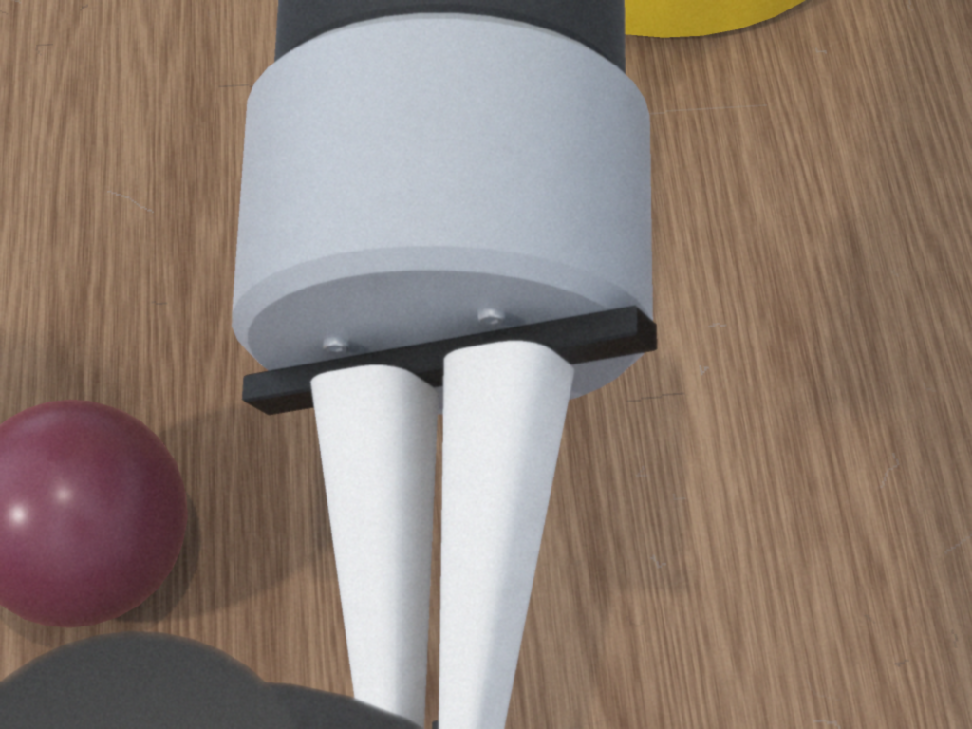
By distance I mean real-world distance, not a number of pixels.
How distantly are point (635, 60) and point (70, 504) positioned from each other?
0.799 ft

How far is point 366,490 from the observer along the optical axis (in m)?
0.362

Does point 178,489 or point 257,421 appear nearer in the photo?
point 178,489

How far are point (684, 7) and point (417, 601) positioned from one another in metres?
0.287

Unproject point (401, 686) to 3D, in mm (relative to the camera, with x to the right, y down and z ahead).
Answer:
(-15, 59, 351)

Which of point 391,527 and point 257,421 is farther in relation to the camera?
point 257,421

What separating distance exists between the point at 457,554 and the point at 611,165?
0.079 meters

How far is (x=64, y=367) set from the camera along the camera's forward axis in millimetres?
538

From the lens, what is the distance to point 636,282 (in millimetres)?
362

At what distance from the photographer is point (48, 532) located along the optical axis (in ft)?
1.486

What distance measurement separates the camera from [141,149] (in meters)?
0.579

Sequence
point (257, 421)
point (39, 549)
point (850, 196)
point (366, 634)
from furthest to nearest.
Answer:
point (850, 196), point (257, 421), point (39, 549), point (366, 634)

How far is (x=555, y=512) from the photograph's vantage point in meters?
0.516

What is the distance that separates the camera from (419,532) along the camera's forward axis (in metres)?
0.365

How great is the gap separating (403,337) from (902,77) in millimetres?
284

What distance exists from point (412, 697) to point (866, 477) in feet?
0.683

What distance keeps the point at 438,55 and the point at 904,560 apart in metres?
0.225

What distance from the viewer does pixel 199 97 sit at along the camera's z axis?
0.591 metres

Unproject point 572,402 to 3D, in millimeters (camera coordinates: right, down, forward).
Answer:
(24, 11, 534)

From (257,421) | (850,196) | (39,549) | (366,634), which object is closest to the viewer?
(366,634)

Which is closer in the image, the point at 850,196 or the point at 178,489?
the point at 178,489

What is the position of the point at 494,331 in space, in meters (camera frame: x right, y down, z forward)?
(0.002, -0.006, 0.366)

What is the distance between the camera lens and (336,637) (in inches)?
19.50
